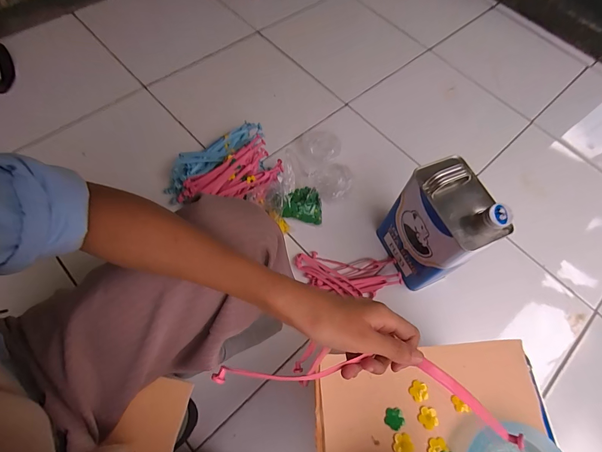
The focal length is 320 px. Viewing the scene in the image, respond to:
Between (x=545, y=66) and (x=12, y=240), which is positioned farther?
(x=545, y=66)

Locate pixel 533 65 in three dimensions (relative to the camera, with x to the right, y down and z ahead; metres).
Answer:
(0.737, -0.504, 1.011)

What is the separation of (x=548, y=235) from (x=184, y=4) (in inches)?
50.22

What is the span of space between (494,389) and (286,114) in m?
1.012

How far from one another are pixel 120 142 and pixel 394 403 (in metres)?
0.898

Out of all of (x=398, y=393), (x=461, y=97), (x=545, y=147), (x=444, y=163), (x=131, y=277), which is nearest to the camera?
(x=131, y=277)

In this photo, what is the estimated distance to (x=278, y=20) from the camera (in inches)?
41.67

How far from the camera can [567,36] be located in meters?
1.060

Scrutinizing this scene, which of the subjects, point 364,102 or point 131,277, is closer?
point 131,277

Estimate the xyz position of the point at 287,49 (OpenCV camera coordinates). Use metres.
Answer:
(-0.041, -0.564, 1.058)

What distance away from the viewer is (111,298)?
329mm

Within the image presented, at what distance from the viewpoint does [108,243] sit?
0.268 m

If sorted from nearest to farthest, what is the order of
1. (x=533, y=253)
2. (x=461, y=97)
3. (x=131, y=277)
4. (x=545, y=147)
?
1. (x=131, y=277)
2. (x=533, y=253)
3. (x=545, y=147)
4. (x=461, y=97)

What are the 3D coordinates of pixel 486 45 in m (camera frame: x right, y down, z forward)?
(0.598, -0.577, 1.033)

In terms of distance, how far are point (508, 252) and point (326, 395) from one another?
0.620 metres

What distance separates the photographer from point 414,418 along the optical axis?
38.0cm

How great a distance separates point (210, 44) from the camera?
1.209 metres

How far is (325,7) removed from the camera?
1063 mm

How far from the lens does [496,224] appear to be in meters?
0.489

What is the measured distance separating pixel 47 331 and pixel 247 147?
477 mm

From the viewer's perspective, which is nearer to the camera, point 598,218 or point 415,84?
point 598,218

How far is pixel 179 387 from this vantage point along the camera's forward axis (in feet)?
1.644

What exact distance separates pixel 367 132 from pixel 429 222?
1.341 ft
